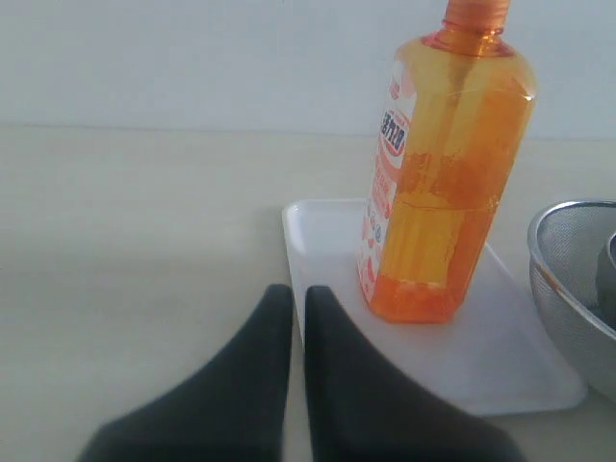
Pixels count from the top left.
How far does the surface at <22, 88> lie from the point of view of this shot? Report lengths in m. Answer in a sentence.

In this image, the depth of the surface at <22, 88> is roughly 0.652 m.

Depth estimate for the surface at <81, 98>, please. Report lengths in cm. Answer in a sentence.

The depth of the surface at <81, 98> is 66.5 cm.

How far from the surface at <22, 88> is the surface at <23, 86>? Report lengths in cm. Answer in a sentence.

The surface at <23, 86> and the surface at <22, 88> are 0.3 cm apart.

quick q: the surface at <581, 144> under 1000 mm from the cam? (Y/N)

Y

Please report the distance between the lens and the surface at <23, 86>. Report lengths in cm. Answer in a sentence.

Along the camera's viewing axis, the surface at <23, 86> is 65.1 cm out.

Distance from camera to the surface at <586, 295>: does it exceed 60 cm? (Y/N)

N

